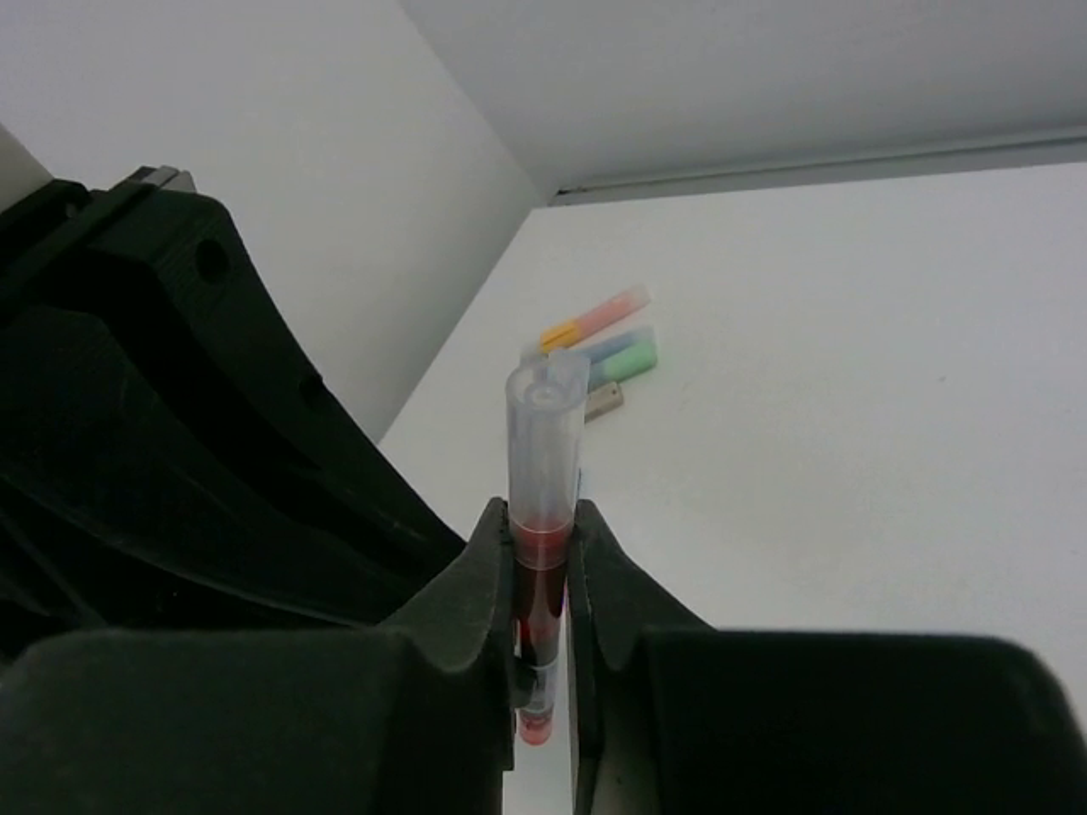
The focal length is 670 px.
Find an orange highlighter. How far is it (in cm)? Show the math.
Location: (624, 304)
Endpoints: (539, 348), (648, 293)
Size in the image = √((648 − 539)² + (348 − 293)²) = 122 px
Real size ≈ 11.6 cm
Depth = focal length × real size ÷ size in the image = 670 × 11.6 ÷ 122 = 63.7 cm
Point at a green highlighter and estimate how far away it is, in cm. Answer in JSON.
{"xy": [636, 357], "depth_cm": 56.5}
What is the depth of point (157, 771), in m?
0.03
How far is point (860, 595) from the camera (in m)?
0.37
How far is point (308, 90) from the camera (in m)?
0.71
